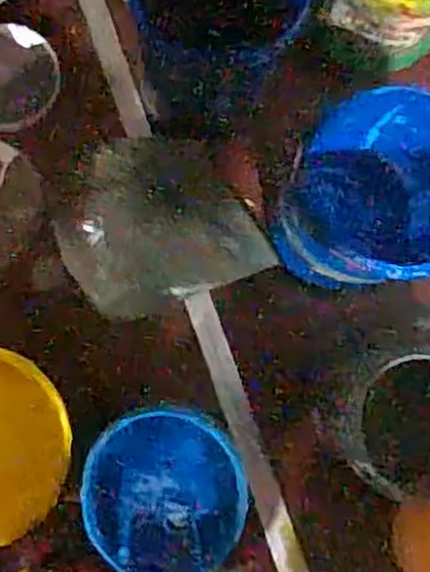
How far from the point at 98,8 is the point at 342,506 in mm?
373

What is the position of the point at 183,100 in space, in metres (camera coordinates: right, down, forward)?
(-0.023, -0.133, 0.515)

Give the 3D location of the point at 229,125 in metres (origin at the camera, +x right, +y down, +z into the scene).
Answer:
(0.010, -0.113, 0.514)

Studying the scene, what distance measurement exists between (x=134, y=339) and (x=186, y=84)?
18.2 cm

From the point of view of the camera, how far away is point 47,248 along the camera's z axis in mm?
499

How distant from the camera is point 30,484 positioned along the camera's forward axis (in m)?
0.442

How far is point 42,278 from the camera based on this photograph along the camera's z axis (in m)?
0.499

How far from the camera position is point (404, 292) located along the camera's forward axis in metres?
0.528

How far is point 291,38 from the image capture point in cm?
49.8

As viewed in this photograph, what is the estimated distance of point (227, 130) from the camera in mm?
513

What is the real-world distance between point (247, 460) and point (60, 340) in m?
0.146

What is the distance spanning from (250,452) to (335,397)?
6.7 cm

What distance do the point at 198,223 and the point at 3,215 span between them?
0.136 m

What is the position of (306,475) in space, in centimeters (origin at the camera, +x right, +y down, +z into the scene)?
(5.6, 12.0, 51.1)

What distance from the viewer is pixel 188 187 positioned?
506mm

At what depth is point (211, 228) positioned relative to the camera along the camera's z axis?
508 millimetres

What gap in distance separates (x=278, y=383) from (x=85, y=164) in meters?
0.197

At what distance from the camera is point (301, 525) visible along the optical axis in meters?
0.507
